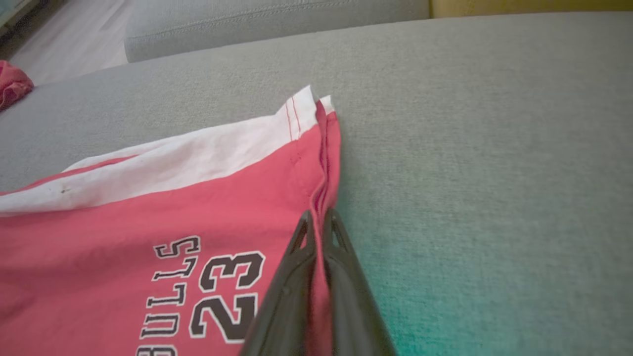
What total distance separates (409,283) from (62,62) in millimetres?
2018

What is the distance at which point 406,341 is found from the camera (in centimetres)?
11.1

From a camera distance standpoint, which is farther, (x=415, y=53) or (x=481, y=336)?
(x=415, y=53)

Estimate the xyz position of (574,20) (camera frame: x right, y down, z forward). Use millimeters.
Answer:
(238, -164, 206)

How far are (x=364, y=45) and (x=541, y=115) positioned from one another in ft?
0.51

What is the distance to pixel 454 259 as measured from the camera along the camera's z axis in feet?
0.40

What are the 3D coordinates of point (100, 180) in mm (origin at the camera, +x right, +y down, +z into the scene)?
(-143, -12, 157)

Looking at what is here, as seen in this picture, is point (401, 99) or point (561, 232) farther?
point (401, 99)

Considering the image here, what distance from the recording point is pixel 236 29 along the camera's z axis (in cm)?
38.6

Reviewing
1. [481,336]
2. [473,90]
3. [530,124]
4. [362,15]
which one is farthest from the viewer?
[362,15]

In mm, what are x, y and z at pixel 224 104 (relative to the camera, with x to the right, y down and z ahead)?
(-81, -82, 212)

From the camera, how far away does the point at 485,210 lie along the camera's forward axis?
13.1cm

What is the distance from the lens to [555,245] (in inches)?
4.63

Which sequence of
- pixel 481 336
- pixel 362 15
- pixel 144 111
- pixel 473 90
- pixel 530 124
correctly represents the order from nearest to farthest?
1. pixel 481 336
2. pixel 530 124
3. pixel 473 90
4. pixel 144 111
5. pixel 362 15

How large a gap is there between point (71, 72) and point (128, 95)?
58.10 inches

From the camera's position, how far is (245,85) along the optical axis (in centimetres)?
22.2

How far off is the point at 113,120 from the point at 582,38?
435 mm

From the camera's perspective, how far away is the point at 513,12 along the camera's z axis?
0.29m

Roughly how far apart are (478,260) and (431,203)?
0.04 m

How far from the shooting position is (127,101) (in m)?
0.25

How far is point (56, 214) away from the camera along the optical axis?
0.508 ft

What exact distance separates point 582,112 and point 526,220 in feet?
0.32

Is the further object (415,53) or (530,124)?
(415,53)
